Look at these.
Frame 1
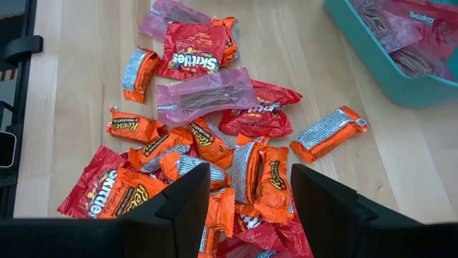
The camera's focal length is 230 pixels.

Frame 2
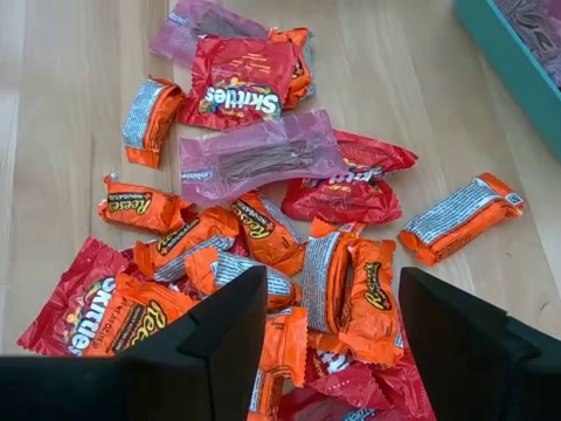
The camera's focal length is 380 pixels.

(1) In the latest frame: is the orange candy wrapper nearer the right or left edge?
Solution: right
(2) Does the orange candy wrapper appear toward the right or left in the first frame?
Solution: right
